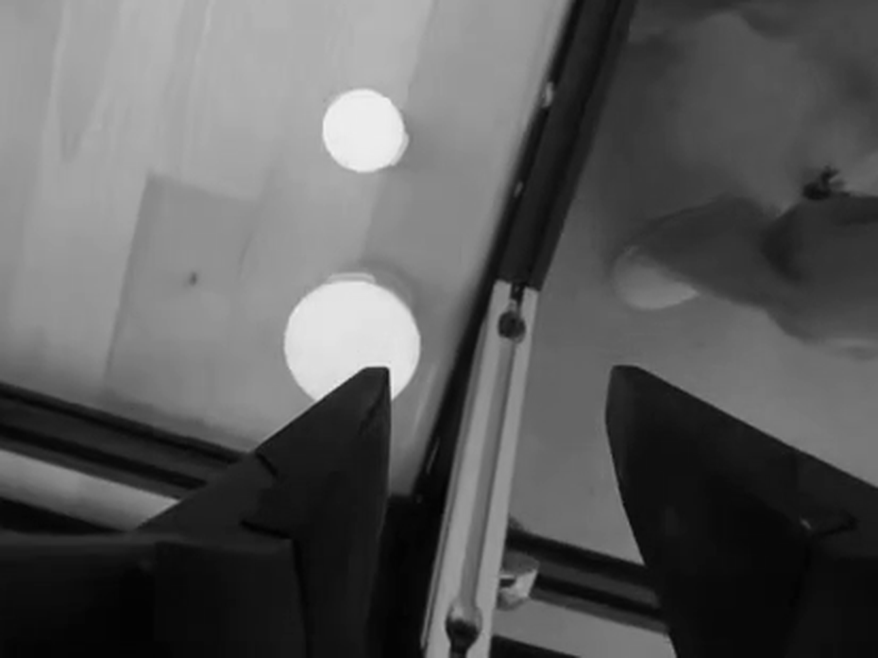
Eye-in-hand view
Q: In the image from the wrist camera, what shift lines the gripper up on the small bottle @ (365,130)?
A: 3.2 cm to the left and 2.6 cm up
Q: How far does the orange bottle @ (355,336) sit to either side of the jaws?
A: 3.5 cm to the left
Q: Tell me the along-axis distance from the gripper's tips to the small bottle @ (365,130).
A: 12.8 cm
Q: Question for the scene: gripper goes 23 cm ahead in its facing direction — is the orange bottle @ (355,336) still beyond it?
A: No
